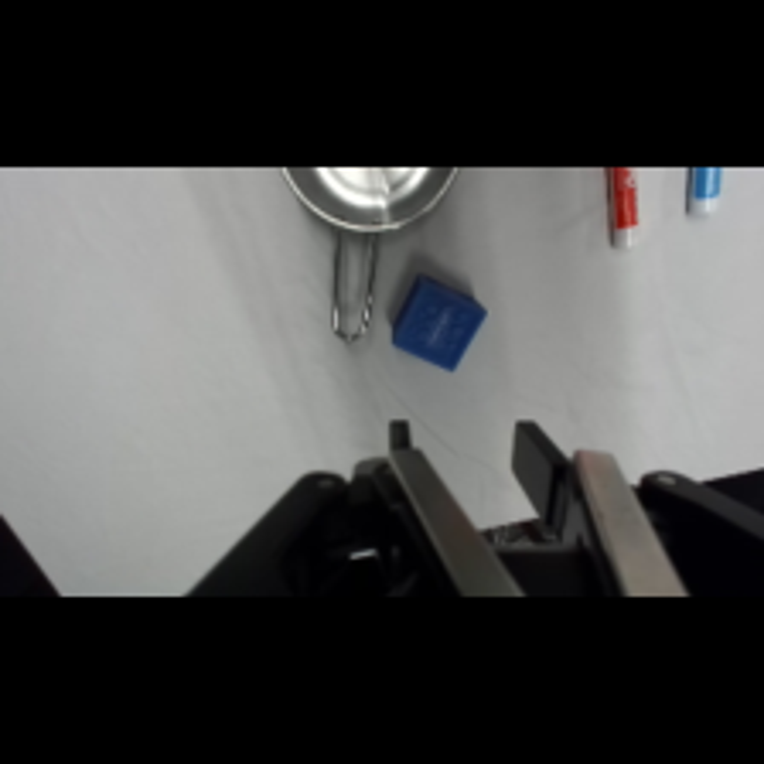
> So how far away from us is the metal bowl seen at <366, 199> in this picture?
~33.4 centimeters.
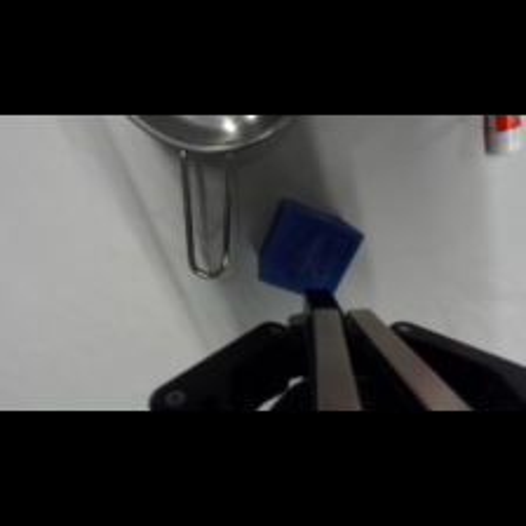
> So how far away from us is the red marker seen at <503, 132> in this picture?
~20.5 centimeters.
